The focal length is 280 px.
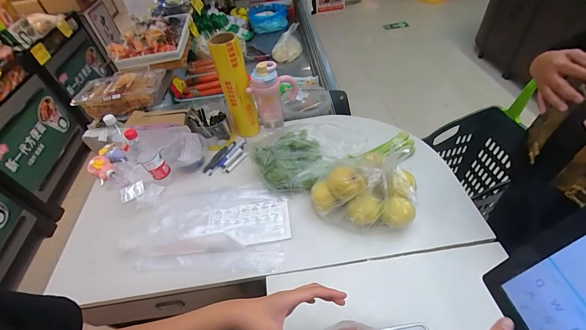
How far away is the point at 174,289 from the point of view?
71.4 cm

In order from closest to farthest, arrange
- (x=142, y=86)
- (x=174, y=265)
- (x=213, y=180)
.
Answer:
1. (x=174, y=265)
2. (x=213, y=180)
3. (x=142, y=86)

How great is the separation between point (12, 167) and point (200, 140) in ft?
4.797

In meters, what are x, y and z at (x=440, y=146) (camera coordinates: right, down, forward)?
(0.420, -0.052, 0.798)

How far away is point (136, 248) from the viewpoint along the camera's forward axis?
762 mm

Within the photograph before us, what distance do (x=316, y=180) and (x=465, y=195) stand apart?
39.0 centimetres

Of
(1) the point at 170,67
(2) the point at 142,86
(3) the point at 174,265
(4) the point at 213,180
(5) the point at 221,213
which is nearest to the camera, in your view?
(3) the point at 174,265

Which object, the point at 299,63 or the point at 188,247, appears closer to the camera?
the point at 188,247

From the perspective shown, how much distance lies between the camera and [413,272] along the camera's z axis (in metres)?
0.641

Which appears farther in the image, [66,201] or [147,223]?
[66,201]

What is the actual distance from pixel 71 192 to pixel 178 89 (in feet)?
4.035

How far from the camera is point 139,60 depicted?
1.352 metres

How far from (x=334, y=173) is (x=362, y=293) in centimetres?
32.3

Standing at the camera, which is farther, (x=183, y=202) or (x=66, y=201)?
(x=66, y=201)

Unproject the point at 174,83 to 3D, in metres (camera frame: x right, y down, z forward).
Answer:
(-0.659, -0.455, 1.557)

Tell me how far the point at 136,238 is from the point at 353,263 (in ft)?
1.985

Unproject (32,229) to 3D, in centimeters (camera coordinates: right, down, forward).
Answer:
(-159.8, 39.7, 172.0)

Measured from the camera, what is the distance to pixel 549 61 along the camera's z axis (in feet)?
2.031

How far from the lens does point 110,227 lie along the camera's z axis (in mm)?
857

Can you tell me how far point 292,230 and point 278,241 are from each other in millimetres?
49

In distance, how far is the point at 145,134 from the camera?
39.60 inches

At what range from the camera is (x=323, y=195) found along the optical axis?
81.7 centimetres

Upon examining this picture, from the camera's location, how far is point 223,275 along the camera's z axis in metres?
0.718
